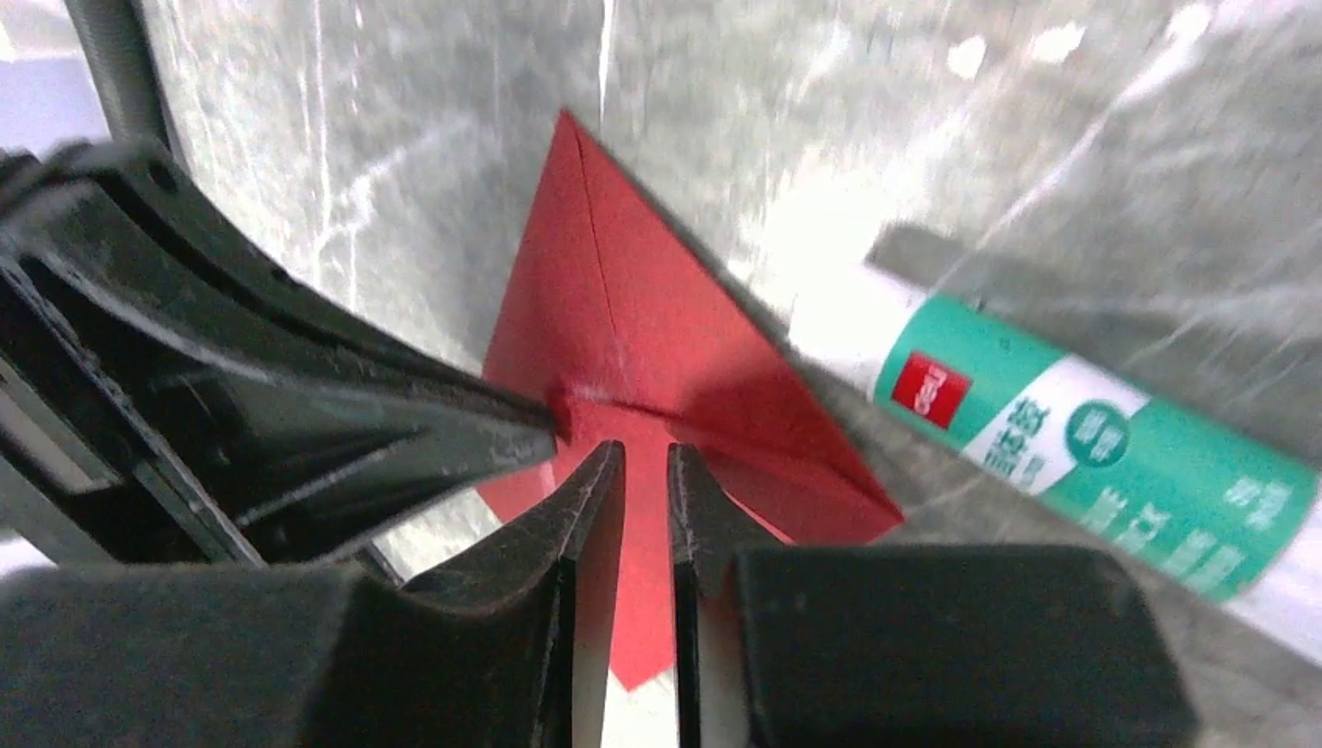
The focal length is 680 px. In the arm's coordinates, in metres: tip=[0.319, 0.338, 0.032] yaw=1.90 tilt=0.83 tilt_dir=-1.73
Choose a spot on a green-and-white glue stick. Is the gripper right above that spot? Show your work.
Green-and-white glue stick: at (1092, 452)
Where the gripper would land: (686, 432)
Offset right in the picture ≈ 0.078 m
Offset up in the picture ≈ 0.038 m, after correcting for the viewing angle (in raw pixels, the point is below the landing spot)
Picture right, in the arm's axes = (cos(yaw), sin(yaw)) = (cos(1.90), sin(1.90)) = (-0.323, 0.946)
Picture up, in the arm's axes = (-sin(yaw), cos(yaw)) = (-0.946, -0.323)
Move = offset right × picture right + offset up × picture up = 0.078 × (-0.323, 0.946) + 0.038 × (-0.946, -0.323) = (-0.061, 0.062) m
Goal = tip + move = (0.319, 0.338) + (-0.061, 0.062) = (0.258, 0.400) m
Distance to move = √((-0.061)² + 0.062²) = 0.087 m
Lined up (within 0.02 m)? 0.087 ≥ 0.02, so no
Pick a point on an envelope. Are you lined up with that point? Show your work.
Envelope: at (624, 334)
Where the gripper would land: (686, 432)
Offset right in the picture ≈ -0.020 m
Offset up in the picture ≈ 0.018 m
Picture right, in the arm's axes = (cos(yaw), sin(yaw)) = (cos(1.90), sin(1.90)) = (-0.323, 0.946)
Picture up, in the arm's axes = (-sin(yaw), cos(yaw)) = (-0.946, -0.323)
Move = offset right × picture right + offset up × picture up = -0.020 × (-0.323, 0.946) + 0.018 × (-0.946, -0.323) = (-0.011, -0.025) m
Goal = tip + move = (0.319, 0.338) + (-0.011, -0.025) = (0.308, 0.313) m
Distance to move = √((-0.011)² + (-0.025)²) = 0.027 m
Lined up (within 0.02 m)? 0.027 ≥ 0.02, so no
